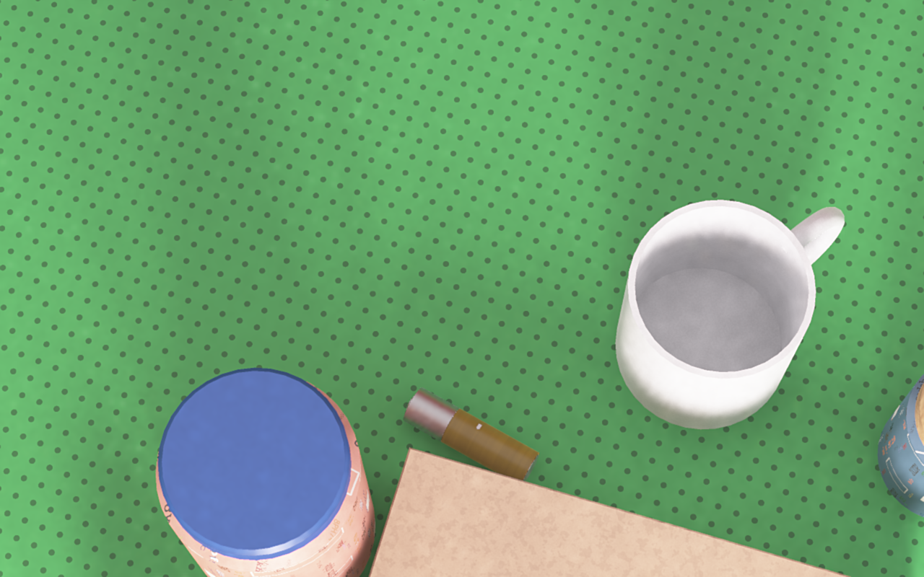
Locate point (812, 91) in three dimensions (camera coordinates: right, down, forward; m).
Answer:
(0.177, -0.099, 1.082)

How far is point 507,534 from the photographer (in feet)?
3.112

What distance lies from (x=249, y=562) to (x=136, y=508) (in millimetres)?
159

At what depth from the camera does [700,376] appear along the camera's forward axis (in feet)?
3.089

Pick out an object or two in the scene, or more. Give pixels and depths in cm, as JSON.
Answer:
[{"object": "mug", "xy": [717, 309], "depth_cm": 104.4}]

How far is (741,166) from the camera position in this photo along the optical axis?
3.512ft

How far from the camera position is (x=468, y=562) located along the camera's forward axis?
945 millimetres

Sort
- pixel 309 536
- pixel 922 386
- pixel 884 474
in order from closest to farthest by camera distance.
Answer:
pixel 309 536
pixel 922 386
pixel 884 474

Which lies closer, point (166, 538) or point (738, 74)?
point (166, 538)

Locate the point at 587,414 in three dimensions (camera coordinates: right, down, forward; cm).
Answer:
(6.0, 6.1, 103.4)

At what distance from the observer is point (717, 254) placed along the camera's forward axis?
102.9cm

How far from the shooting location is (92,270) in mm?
1058

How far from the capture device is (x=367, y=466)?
40.44 inches

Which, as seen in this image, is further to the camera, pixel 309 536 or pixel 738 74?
pixel 738 74

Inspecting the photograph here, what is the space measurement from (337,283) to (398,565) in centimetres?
16.9

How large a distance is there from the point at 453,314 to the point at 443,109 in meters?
0.108

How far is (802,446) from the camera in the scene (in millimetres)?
1028

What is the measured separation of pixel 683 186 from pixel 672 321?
72 millimetres
